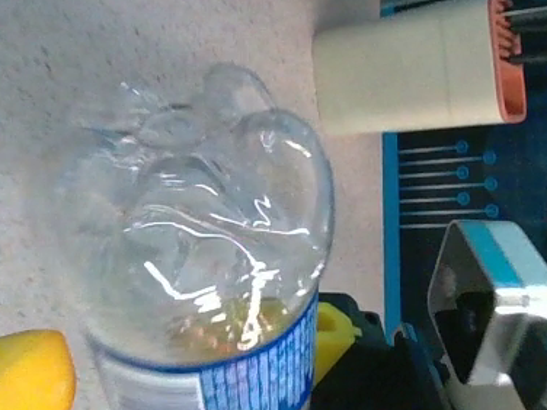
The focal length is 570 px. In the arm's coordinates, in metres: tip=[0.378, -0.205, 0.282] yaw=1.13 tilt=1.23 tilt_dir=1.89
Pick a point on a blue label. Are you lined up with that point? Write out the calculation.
Blue label: pixel (230, 394)
Spot straight below the gripper: (137, 349)
Offset right in the image ≈ 0.024 m
Offset up in the image ≈ -0.012 m
Image right, in the arm's axes = (cos(yaw), sin(yaw)) = (cos(1.13), sin(1.13)) = (0.427, 0.904)
Image up, in the arm's axes = (-sin(yaw), cos(yaw)) = (-0.904, 0.427)
Move = offset right · image right + offset up · image up = 0.024 · (0.427, 0.904) + (-0.012) · (-0.904, 0.427) = (0.021, 0.017) m
New position = tip + move = (0.378, -0.205) + (0.021, 0.017) = (0.399, -0.188) m
Length of the move = √(0.021² + 0.017²) = 0.027 m
Lined up (within 0.02 m)? 0.027 ≥ 0.02, so no
